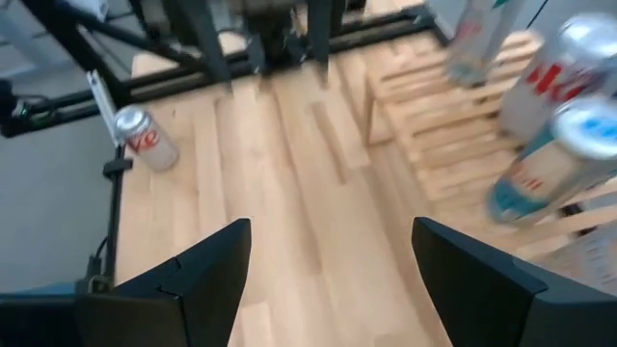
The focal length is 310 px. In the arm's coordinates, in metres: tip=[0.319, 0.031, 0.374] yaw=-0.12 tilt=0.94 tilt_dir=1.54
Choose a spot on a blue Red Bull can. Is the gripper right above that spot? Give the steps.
Blue Red Bull can: at (566, 160)
Going straight down, the gripper lands at: (348, 338)
Error right in the picture ≈ 0.163 m
Error up in the picture ≈ 0.086 m
Picture right, in the arm's axes = (cos(yaw), sin(yaw)) = (cos(-0.12), sin(-0.12)) = (0.993, -0.120)
Picture up, in the arm's axes = (-sin(yaw), cos(yaw)) = (0.120, 0.993)
Move = error right × picture right + error up × picture up = 0.163 × (0.993, -0.120) + 0.086 × (0.120, 0.993) = (0.172, 0.066) m
Target = tip + move = (0.319, 0.031) + (0.172, 0.066) = (0.491, 0.097) m
Length of the move = √(0.172² + 0.066²) = 0.184 m
Lined up (within 0.02 m)? 0.184 ≥ 0.02, so no
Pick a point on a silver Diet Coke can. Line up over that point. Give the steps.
Silver Diet Coke can: at (485, 25)
Going straight down, the gripper lands at: (348, 338)
Error right in the picture ≈ 0.173 m
Error up in the picture ≈ 0.281 m
Picture right, in the arm's axes = (cos(yaw), sin(yaw)) = (cos(-0.12), sin(-0.12)) = (0.993, -0.120)
Picture up, in the arm's axes = (-sin(yaw), cos(yaw)) = (0.120, 0.993)
Move = error right × picture right + error up × picture up = 0.173 × (0.993, -0.120) + 0.281 × (0.120, 0.993) = (0.206, 0.258) m
Target = tip + move = (0.319, 0.031) + (0.206, 0.258) = (0.525, 0.289) m
Length of the move = √(0.206² + 0.258²) = 0.330 m
Lined up before moving (within 0.02 m)? 0.330 ≥ 0.02, so no
